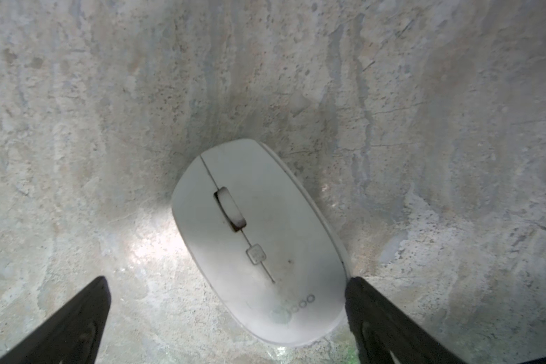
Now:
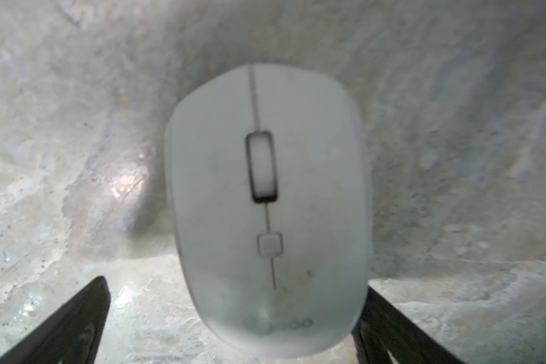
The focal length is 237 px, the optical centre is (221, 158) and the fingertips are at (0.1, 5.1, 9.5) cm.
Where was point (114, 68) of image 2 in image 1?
[51, 212]
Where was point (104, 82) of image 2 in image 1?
[47, 221]
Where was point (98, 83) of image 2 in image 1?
[44, 222]
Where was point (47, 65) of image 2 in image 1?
[15, 219]
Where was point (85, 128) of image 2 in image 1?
[42, 249]
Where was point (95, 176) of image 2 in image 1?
[53, 278]
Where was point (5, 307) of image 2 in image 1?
out of view
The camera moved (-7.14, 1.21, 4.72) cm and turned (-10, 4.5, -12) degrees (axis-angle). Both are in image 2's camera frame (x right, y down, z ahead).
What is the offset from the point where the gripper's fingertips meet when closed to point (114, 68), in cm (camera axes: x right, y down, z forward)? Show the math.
Same point in image 1: (51, 212)
Lens distortion: small
Without the rotation = (51, 212) rotated by (10, -4.5, 12) degrees = (20, 132)
Disparity in x = 20 - 114 = -94 px
Pixels from centre = 20 - 221 = -201 px
Depth = (focal length * move right - pixels from centre * move ahead) / disparity = (237 * (-7.14) - (-201) * 4.72) / (-94) = (-1692.18 - (-948.72)) / (-94) = -743.46 / (-94) = 7.9 cm
Right of the camera: about -3.6 cm
Down from the camera: about -2.8 cm
From the fingertips = (right, down, depth) - fingertips = (-3.6, -2.8, 7.9) - (0.1, 5.1, 9.5) = (-3.7, -7.9, -1.6) cm
Between the fingers? no
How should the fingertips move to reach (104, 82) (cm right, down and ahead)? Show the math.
Same point in image 1: (47, 221)
Lens distortion: small
Without the rotation = (47, 221) rotated by (10, -4.5, 12) degrees = (15, 140)
Disparity in x = 15 - 104 = -89 px
Pixels from centre = 15 - 221 = -206 px
Depth = (focal length * move right - pixels from centre * move ahead) / disparity = (237 * (-7.14) - (-206) * 4.72) / (-89) = (-1692.18 - (-972.32)) / (-89) = -719.86 / (-89) = 8.1 cm
Right of the camera: about -4.0 cm
Down from the camera: about -2.4 cm
From the fingertips = (right, down, depth) - fingertips = (-4.0, -2.4, 8.1) - (0.1, 5.1, 9.5) = (-4.1, -7.5, -1.4) cm
Between the fingers? no
